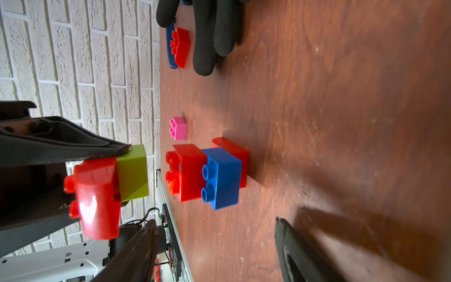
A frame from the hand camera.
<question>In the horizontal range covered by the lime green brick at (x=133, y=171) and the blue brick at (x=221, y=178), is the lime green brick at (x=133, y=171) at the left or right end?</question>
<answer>left</answer>
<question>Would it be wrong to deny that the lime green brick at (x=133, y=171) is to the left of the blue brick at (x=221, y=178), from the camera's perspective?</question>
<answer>yes</answer>
